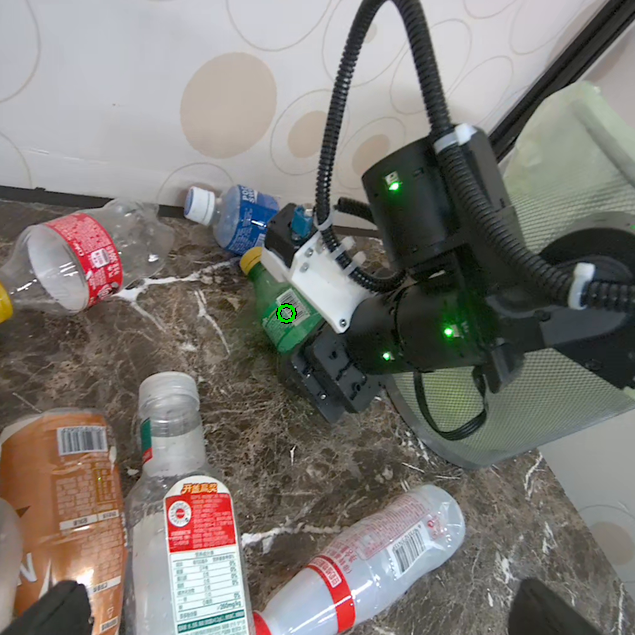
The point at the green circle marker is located 29.2 cm from the end effector's fingertips.
